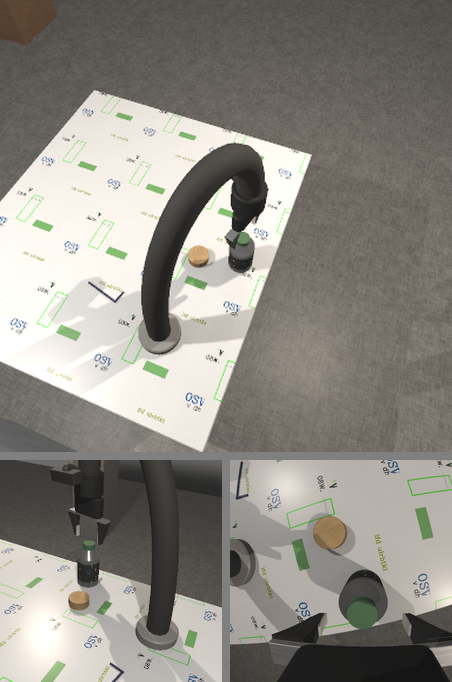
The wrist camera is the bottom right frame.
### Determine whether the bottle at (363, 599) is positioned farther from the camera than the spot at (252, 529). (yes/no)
No.

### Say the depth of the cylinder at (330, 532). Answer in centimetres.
25.1

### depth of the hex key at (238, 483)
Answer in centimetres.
28.3

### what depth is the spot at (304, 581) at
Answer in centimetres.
29.1

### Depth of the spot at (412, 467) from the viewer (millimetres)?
237

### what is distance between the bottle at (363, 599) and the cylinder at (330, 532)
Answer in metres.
0.126

